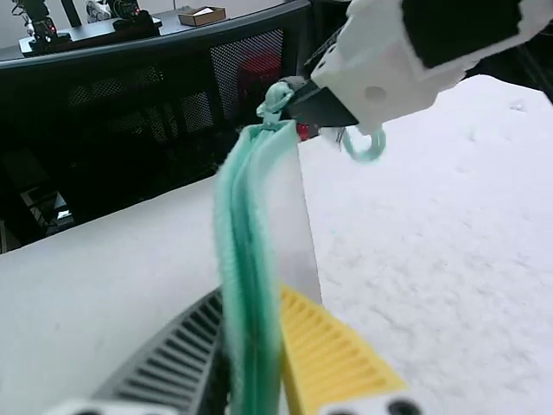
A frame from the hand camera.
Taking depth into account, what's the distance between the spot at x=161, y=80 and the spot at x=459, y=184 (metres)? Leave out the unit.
0.411
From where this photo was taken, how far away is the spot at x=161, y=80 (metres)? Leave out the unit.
0.541
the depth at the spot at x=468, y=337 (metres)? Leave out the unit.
0.301
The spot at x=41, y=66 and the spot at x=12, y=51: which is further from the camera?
spot at x=12, y=51
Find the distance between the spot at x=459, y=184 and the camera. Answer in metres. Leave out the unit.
0.460
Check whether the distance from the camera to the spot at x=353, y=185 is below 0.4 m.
Nope.
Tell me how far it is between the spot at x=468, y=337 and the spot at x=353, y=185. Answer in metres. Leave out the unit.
0.231
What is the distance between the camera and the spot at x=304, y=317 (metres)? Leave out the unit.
0.121
